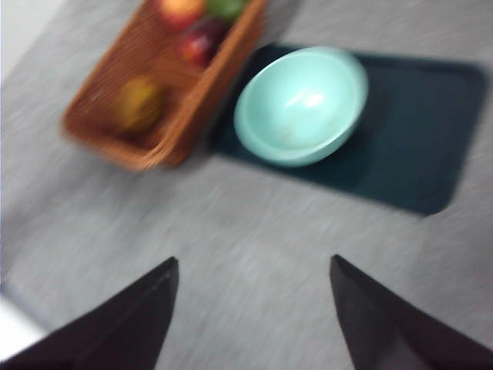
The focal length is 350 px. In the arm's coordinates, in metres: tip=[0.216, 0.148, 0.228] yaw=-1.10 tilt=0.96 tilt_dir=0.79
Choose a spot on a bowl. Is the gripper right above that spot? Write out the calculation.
Bowl: at (302, 104)
Where the gripper would land: (353, 335)
Error right in the picture: about -0.020 m
Error up in the picture: about 0.238 m
Picture right, in the arm's axes = (cos(yaw), sin(yaw)) = (cos(-1.10), sin(-1.10)) = (0.454, -0.891)
Picture up, in the arm's axes = (-sin(yaw), cos(yaw)) = (0.891, 0.454)
Move = error right * picture right + error up * picture up = -0.020 * (0.454, -0.891) + 0.238 * (0.891, 0.454) = (0.203, 0.126) m
Target = tip + move = (0.216, 0.148) + (0.203, 0.126) = (0.419, 0.274) m
Length of the move = sqrt(0.203^2 + 0.126^2) = 0.239 m
Lined up (within 0.02 m)? 0.239 >= 0.02, so no
